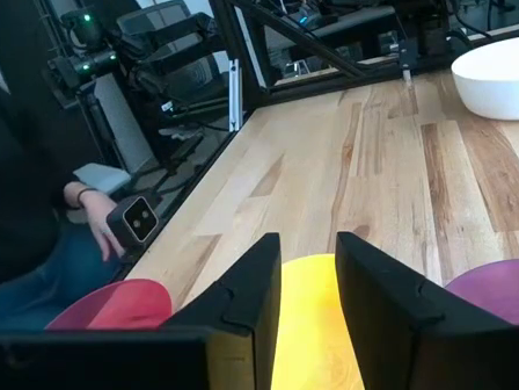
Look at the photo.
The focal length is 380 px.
Determine, in the wrist camera frame, whether the TCP must shift up or down to point straight at the small round yellow plastic bowl at x=314, y=354.
Answer:
It's down.
How far off is the white bowl at x=518, y=93 from whoever took this picture in m?
Answer:
Its depth is about 0.408 meters.
How far forward along the tool axis does the small round yellow plastic bowl at x=314, y=354 sit relative to the gripper's fingertips in m?
Answer:
0.103 meters more.
Which direction and how far sideways to align the fingertips with the white bowl at x=518, y=93 in m?
Answer:
About 0.252 meters to the right, I think.
vertical offset of the white bowl at x=518, y=93 from the tool axis in the gripper's own frame in m?
Answer:
I'd say 0.005 meters up.
